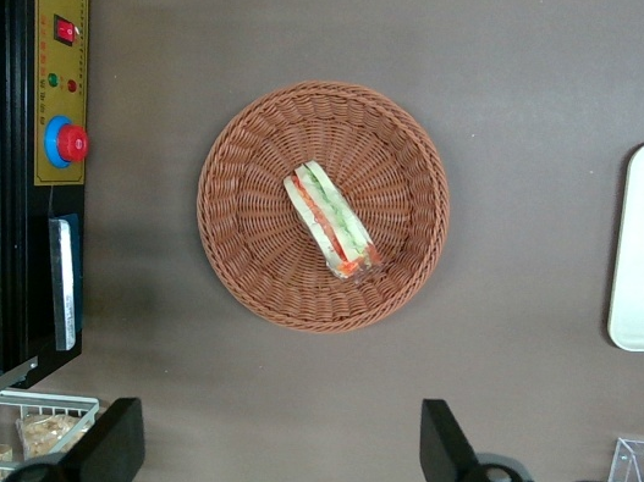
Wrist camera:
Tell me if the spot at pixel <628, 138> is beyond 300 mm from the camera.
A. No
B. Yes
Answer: B
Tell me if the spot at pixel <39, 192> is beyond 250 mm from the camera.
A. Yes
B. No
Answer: A
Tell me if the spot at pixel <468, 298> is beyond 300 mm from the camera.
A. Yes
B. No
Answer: A
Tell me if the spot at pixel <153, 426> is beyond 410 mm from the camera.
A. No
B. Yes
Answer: B
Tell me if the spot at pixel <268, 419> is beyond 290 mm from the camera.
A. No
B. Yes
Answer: B
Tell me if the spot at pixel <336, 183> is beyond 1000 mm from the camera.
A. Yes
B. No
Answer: B
